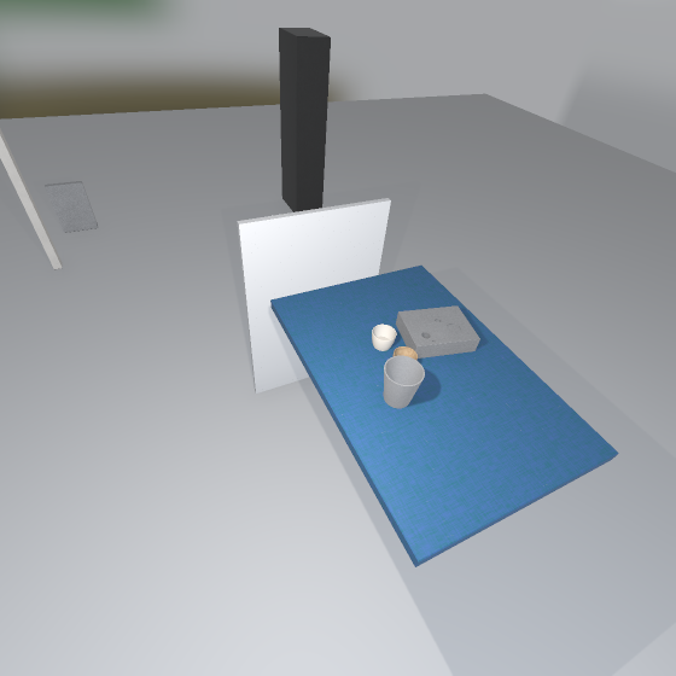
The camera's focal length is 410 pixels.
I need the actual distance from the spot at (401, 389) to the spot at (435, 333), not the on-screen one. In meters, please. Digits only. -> 0.24
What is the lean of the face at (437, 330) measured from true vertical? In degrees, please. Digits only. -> 90
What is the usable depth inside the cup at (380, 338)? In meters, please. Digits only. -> 0.04
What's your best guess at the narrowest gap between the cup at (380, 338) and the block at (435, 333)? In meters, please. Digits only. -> 0.03
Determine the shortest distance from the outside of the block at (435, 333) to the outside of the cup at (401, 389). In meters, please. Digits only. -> 0.10
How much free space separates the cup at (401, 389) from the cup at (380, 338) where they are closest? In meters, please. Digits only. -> 0.10
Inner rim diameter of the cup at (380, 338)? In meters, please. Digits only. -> 0.06
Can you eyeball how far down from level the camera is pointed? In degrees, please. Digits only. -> 44
